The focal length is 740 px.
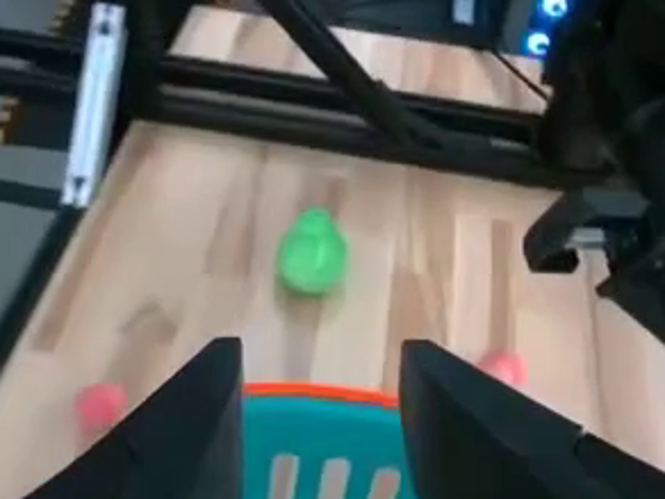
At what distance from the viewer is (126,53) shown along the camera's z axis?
22.48 inches

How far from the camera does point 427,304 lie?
1.718ft

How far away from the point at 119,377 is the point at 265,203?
18.2 centimetres

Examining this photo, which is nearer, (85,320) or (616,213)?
(616,213)

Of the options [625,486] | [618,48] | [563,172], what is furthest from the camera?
[563,172]

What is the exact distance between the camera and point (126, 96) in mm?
598

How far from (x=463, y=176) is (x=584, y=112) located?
0.342ft

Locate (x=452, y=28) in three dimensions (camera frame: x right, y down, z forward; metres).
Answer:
(0.343, -0.644, 2.192)

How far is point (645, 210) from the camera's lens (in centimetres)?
36.0

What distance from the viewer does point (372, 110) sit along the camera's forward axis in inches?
23.21

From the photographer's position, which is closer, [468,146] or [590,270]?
[590,270]

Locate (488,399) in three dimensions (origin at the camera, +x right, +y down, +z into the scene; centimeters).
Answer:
(1.7, 1.7, 8.6)

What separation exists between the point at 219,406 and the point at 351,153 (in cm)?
54.7

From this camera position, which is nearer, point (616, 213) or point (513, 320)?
point (616, 213)

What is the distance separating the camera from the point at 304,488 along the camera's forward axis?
0.400 metres

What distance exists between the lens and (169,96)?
623 mm

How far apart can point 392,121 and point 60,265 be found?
0.914ft

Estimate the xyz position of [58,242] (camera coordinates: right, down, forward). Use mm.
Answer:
(-199, -5, 522)

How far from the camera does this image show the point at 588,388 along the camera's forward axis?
492 millimetres

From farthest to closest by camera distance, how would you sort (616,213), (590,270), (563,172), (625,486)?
(563,172) → (590,270) → (616,213) → (625,486)

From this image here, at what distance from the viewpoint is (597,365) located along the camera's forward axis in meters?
0.506

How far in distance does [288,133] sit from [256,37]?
14.7cm
